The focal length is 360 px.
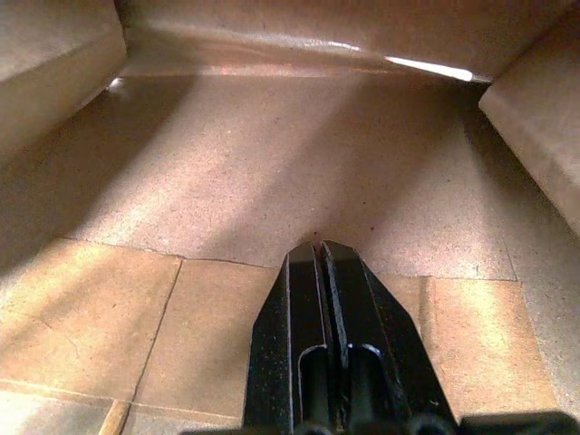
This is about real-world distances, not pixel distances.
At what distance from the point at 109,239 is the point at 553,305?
131 millimetres

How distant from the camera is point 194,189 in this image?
11.8cm

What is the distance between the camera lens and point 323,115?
0.12 metres

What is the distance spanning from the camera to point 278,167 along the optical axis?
11.8 centimetres

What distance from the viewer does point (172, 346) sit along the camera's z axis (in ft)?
0.31

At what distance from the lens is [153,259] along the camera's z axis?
0.11 meters

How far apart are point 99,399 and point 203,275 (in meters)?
0.04

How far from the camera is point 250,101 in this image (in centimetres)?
12.9

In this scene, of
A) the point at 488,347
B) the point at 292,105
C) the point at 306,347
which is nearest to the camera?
the point at 306,347

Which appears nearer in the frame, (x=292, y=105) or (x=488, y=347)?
(x=488, y=347)

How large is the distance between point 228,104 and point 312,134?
1.31 inches

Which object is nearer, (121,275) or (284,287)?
(284,287)

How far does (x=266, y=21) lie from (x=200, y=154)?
5.5cm

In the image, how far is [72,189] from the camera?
0.392ft

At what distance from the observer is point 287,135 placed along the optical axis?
0.12 m

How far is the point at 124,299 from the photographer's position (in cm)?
10.1

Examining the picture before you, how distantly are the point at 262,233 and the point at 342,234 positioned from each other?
0.080 ft

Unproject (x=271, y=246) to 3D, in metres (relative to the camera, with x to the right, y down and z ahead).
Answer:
(-0.004, 0.009, 0.108)

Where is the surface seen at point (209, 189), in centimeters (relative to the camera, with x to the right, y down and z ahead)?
(-2.5, -0.9, 11.8)

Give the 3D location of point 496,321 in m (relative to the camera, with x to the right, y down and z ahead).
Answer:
(0.056, 0.028, 0.095)

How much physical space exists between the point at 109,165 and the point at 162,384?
2.95 inches

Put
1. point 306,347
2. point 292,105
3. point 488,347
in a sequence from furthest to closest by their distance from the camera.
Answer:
point 292,105, point 488,347, point 306,347
